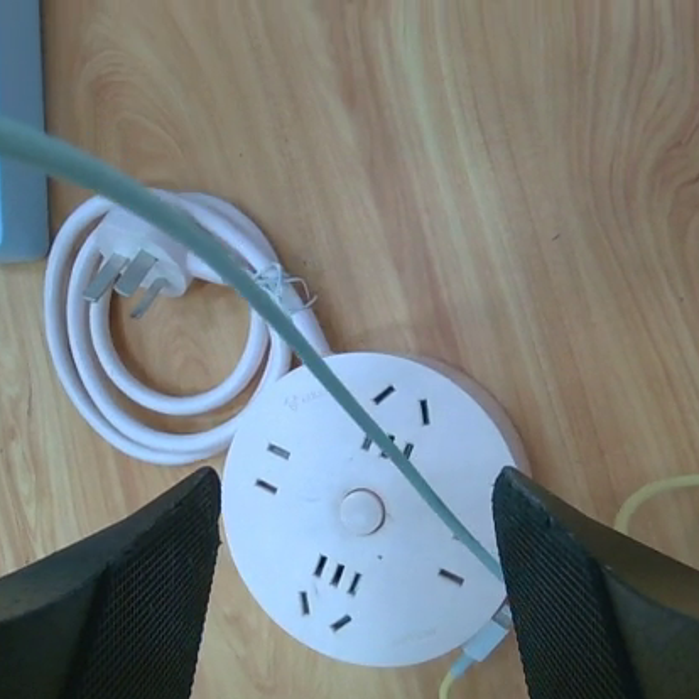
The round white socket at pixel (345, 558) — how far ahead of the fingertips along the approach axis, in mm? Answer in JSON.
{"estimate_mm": 16}
